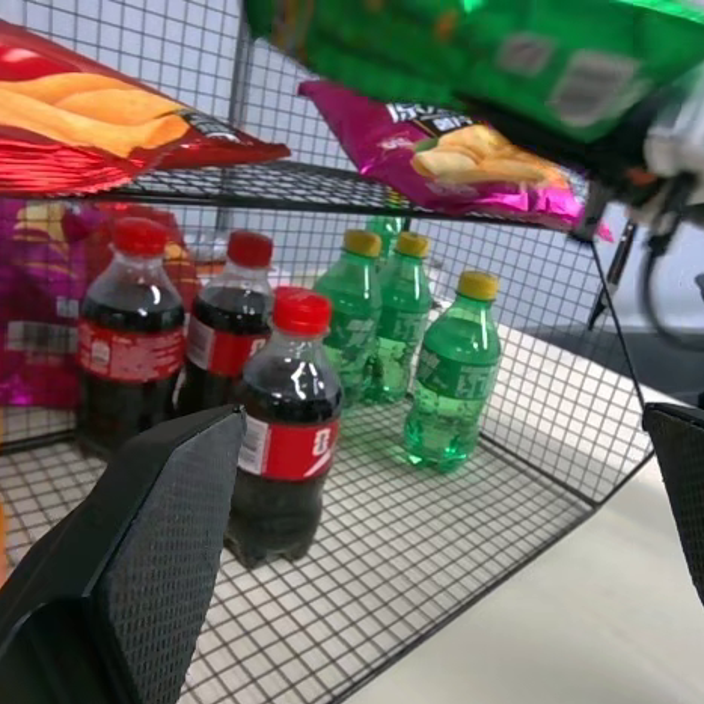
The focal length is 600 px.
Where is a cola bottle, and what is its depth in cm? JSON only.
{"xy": [290, 391], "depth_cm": 30.0}
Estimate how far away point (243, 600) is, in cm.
31.3
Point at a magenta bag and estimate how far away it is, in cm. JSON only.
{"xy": [383, 136], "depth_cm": 36.9}
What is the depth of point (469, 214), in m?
0.33
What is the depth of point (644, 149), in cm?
25.9
